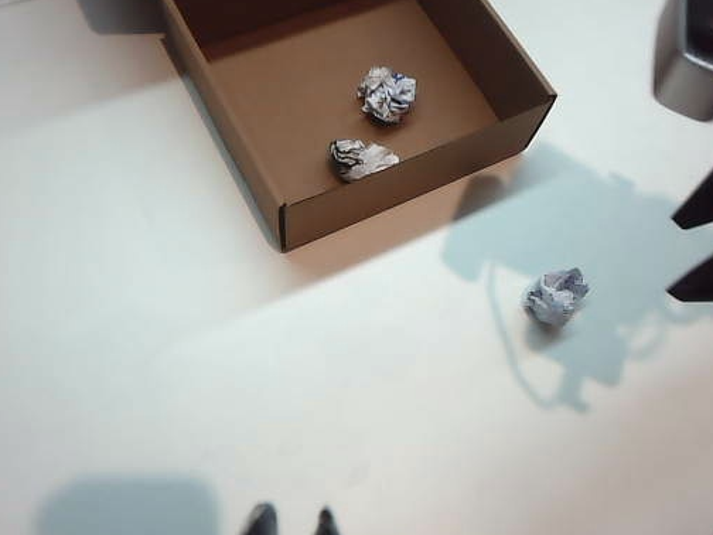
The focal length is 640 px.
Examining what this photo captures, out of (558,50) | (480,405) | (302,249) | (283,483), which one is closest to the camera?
(283,483)

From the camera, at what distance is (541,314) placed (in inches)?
16.77

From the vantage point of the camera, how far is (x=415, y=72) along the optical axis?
19.97 inches

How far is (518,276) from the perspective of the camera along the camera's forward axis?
0.447m

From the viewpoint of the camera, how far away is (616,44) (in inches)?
21.26

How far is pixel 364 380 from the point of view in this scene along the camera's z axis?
0.408 meters

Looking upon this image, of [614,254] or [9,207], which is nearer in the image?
[9,207]

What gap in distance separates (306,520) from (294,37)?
0.356 meters

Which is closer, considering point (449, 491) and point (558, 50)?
point (449, 491)

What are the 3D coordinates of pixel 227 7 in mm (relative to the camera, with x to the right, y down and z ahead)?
(-95, -191, 479)

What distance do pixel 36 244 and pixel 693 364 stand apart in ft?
1.457

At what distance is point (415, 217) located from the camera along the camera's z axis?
0.458m

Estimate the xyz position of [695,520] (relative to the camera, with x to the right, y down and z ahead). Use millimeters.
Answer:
(206, 154, 390)

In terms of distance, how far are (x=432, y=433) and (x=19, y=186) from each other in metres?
0.321

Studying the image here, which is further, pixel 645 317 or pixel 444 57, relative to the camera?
pixel 444 57

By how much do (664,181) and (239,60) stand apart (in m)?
0.336

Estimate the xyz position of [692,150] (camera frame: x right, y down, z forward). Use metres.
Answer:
(0.262, -0.091, 0.504)

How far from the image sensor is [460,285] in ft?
1.444

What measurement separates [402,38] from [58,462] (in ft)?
1.282

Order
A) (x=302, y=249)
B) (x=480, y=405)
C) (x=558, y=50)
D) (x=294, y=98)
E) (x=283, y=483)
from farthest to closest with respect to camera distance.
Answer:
1. (x=558, y=50)
2. (x=294, y=98)
3. (x=302, y=249)
4. (x=480, y=405)
5. (x=283, y=483)

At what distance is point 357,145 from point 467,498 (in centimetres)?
23.8

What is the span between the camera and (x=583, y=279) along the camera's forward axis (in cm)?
45.1

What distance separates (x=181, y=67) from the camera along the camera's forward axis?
49.0 centimetres
